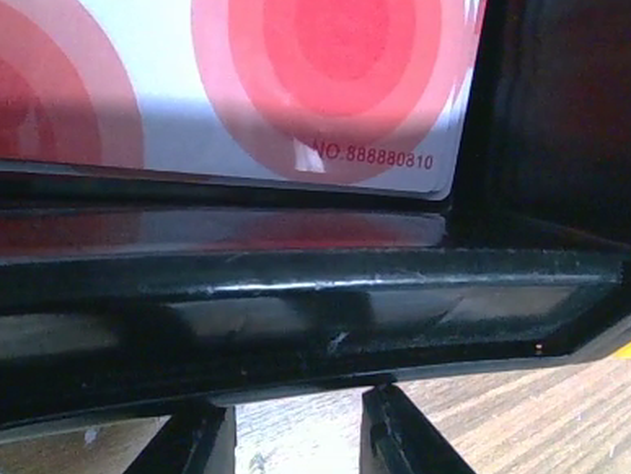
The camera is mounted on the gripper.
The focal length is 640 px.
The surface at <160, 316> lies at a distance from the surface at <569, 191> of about 7.6 centimeters.
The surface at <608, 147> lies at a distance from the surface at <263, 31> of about 5.8 centimeters.
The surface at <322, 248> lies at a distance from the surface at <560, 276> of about 3.7 centimeters.
